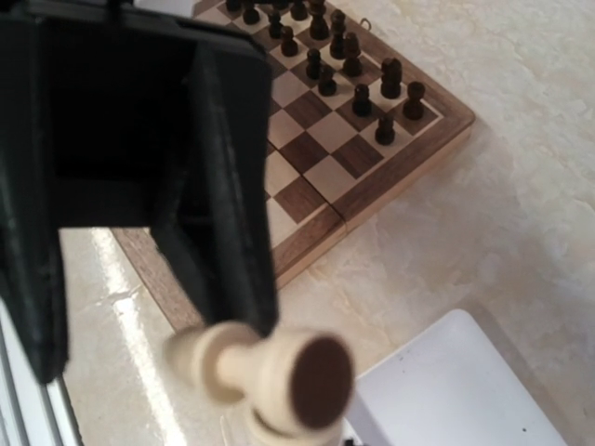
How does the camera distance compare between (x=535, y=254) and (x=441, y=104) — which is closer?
(x=535, y=254)

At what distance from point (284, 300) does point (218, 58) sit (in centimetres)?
25.3

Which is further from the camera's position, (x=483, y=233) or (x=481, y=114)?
(x=481, y=114)

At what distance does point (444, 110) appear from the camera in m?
0.372

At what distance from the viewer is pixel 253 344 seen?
0.280 feet

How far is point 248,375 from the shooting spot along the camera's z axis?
0.075m

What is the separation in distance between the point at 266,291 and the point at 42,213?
0.146 ft

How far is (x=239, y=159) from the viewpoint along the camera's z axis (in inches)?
4.19

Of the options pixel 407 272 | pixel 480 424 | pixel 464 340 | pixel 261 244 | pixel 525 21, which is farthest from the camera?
pixel 525 21

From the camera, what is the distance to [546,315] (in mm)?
320

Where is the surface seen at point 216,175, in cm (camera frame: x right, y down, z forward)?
(-1.7, -1.1, 10.5)

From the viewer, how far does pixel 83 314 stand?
36.5 centimetres

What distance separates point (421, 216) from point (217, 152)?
11.15 inches

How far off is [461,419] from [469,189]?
0.582 feet

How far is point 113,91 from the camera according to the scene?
0.119 meters

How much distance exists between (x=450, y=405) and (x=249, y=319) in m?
0.262

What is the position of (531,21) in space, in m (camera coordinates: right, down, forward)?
(0.244, -0.207, 0.434)

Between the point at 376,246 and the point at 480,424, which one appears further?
the point at 376,246

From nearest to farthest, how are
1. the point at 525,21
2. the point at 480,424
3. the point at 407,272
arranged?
the point at 480,424 < the point at 407,272 < the point at 525,21

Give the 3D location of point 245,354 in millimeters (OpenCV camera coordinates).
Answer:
(-8, 23, 81)

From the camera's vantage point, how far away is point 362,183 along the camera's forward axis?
0.352 metres

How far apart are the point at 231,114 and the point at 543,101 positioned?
1.245 ft

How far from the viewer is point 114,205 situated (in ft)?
0.468
